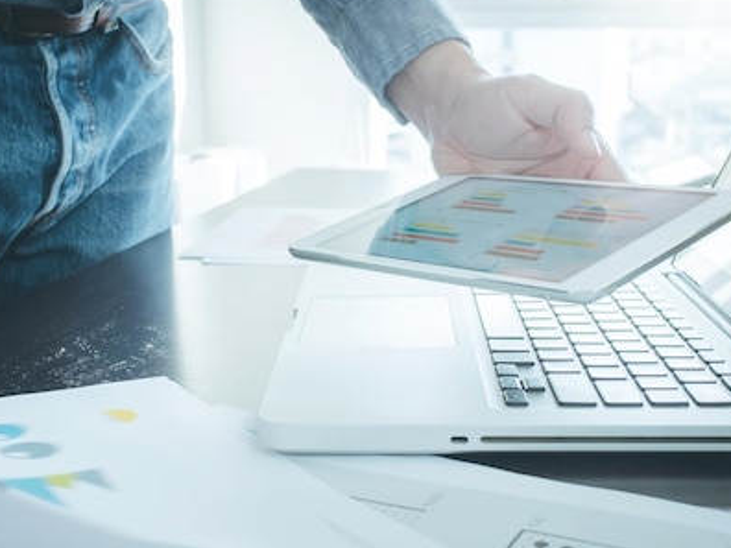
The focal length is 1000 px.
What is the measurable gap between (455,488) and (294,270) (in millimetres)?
412

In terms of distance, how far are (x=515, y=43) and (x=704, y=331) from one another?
8.39 ft

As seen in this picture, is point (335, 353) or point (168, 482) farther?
point (335, 353)

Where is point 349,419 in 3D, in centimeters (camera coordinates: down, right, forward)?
(6, -1, 44)

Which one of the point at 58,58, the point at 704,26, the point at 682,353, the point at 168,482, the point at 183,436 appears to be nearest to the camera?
the point at 168,482

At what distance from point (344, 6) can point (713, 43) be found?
2.25 meters

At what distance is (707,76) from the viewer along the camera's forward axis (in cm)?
291

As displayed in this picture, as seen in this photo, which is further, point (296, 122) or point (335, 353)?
point (296, 122)

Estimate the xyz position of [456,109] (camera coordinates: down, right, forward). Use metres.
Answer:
(-0.13, 0.07, 0.83)

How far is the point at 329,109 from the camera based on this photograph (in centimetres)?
306

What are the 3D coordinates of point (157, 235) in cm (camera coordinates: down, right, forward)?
(-4, -20, 94)

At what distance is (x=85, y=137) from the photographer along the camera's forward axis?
776 mm

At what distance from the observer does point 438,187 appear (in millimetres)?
705

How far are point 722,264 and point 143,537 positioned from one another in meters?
0.50

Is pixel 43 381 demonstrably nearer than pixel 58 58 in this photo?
Yes

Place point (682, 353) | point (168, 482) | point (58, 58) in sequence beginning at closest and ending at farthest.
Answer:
point (168, 482) → point (682, 353) → point (58, 58)

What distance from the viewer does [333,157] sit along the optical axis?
309 cm

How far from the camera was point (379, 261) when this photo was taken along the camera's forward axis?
0.52 meters

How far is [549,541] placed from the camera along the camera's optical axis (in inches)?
14.2

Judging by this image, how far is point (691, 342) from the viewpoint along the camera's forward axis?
537mm

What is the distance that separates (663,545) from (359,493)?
0.12m

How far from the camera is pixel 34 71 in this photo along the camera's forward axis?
73 centimetres

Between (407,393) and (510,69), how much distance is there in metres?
2.66
